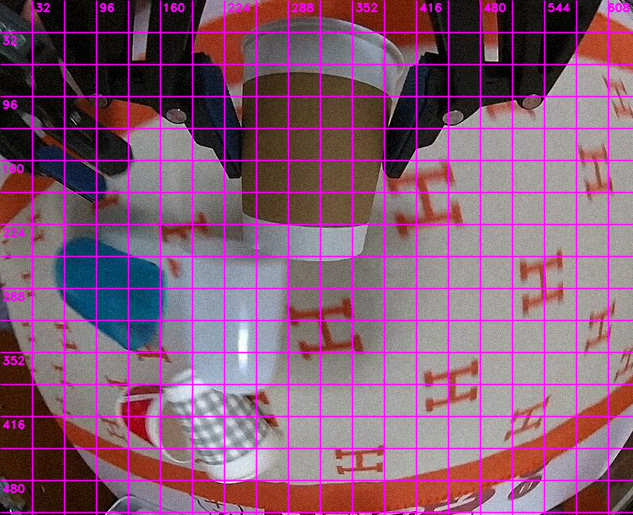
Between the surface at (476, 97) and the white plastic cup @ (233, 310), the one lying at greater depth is the white plastic cup @ (233, 310).
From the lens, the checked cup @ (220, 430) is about 16 centimeters away.
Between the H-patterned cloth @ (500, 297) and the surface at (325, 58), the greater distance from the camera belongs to the H-patterned cloth @ (500, 297).
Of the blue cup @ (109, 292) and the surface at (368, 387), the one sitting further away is the surface at (368, 387).
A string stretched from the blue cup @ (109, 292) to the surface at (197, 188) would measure 10 centimeters.
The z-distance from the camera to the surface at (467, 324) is 18 centimeters.
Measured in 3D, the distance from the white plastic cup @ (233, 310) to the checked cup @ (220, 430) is 10 centimeters.
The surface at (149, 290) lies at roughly 19 centimeters from the camera.
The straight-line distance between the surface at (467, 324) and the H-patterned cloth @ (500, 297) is 3 centimeters.
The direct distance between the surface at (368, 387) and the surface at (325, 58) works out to 21 centimeters.
